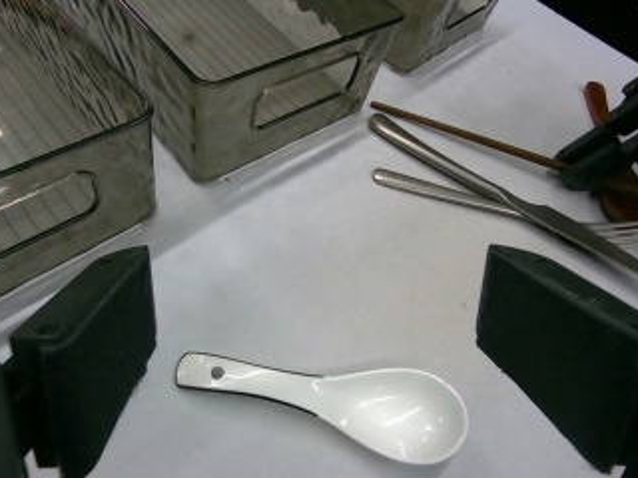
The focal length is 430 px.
> How far would I have to move to get from the white ceramic spoon seen at column 337, row 405 to the spot at pixel column 435, row 18 in a straight line? No need to be exact.
290 millimetres.
> Which one is closer up, the white ceramic spoon seen at column 337, row 405 or the spot at pixel column 180, row 138?
The white ceramic spoon seen at column 337, row 405.
> How far back from the lens is the spot at pixel column 399, row 319? No need to be exact.
247 millimetres.
> Is the spot at pixel column 435, row 18 nearer than 170 millimetres to the camera or not? Write 1 for yes and 0 for no.
0
> Figure out whether the spot at pixel column 323, row 289 or the spot at pixel column 172, row 417 is nearer the camera.
The spot at pixel column 172, row 417.
> Can you tell how far the spot at pixel column 236, row 267 is from the camera? No need to be exact.
238 millimetres.
> please estimate depth for the spot at pixel column 387, row 433
No need to be exact.
205 millimetres.
